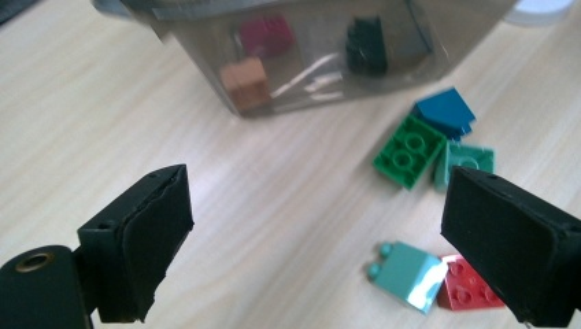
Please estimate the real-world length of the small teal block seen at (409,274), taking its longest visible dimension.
43 mm

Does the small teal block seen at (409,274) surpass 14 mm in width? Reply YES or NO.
YES

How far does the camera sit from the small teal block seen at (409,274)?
174 mm

